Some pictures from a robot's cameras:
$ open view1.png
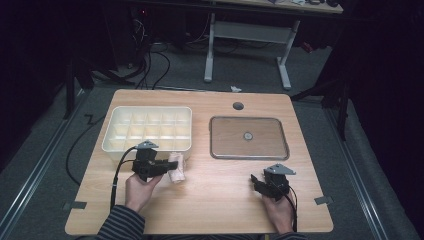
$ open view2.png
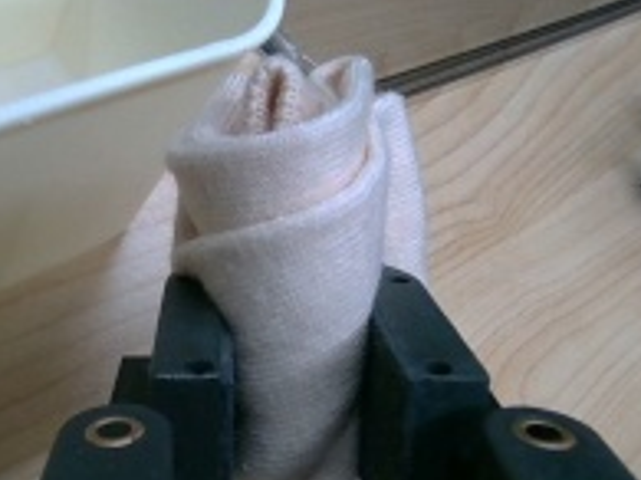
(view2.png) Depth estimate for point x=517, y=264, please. 26.1 centimetres
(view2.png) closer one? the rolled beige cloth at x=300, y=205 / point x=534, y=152 the rolled beige cloth at x=300, y=205
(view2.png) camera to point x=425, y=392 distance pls 7.5 centimetres
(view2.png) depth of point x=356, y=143 8.3 centimetres
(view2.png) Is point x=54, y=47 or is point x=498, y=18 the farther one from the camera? point x=498, y=18
